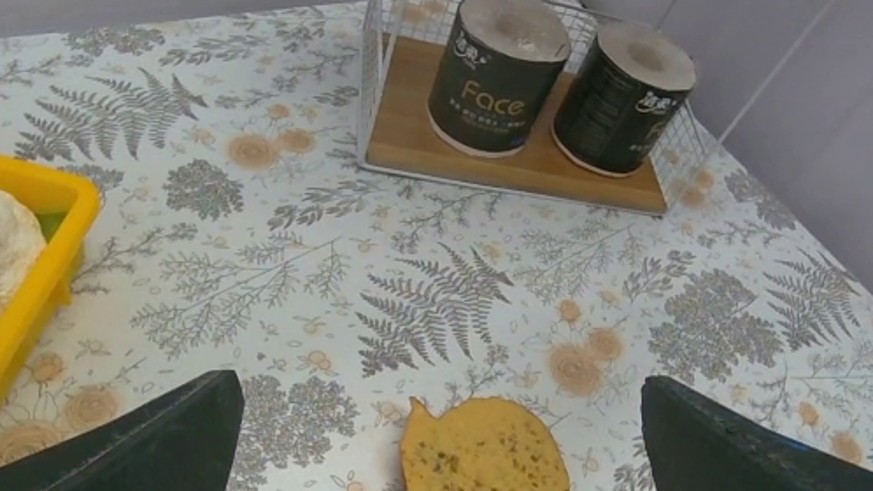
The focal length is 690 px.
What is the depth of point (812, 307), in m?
0.651
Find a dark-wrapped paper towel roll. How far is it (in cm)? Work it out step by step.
Location: (507, 49)
Edges: (444, 57), (549, 92)
Size in pixels = sqrt((549 - 444)^2 + (92 - 57)^2) = 111 px
Real size ≈ 9.2 cm
Distance from the camera = focal length * real size / size in pixels = 690 * 9.2 / 111 = 57.2 cm
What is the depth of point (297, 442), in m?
0.431
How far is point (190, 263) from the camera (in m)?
0.484
